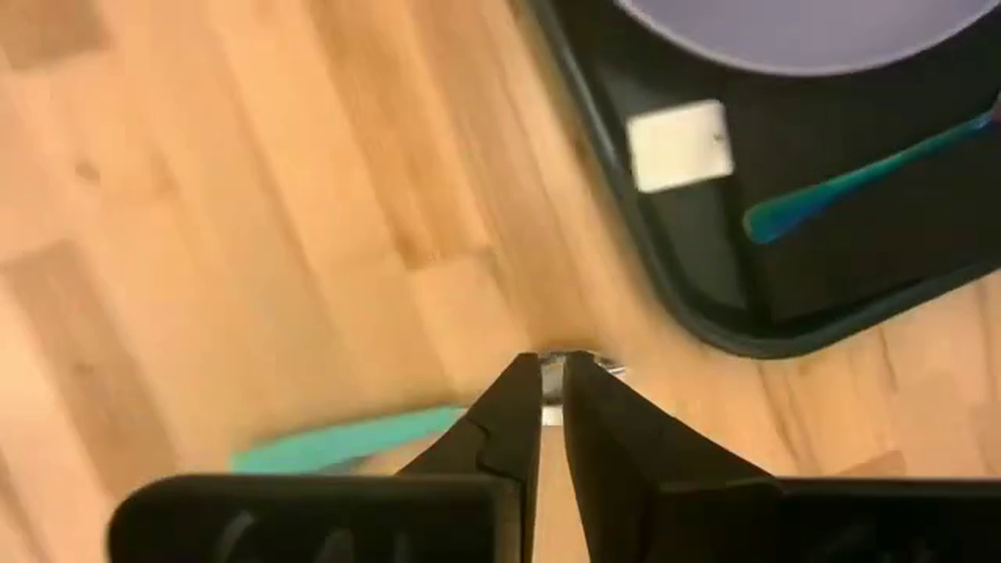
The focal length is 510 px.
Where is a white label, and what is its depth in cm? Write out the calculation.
Position in the image: (679, 144)
Endpoints: (630, 156), (727, 136)
Size in pixels = sqrt((727 - 630)^2 + (156 - 136)^2) = 99 px
True size: about 4.8 cm
Depth = focal length * true size / size in pixels = 510 * 4.8 / 99 = 24.7 cm
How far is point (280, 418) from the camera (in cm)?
25.3
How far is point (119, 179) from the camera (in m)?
0.238
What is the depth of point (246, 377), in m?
0.250
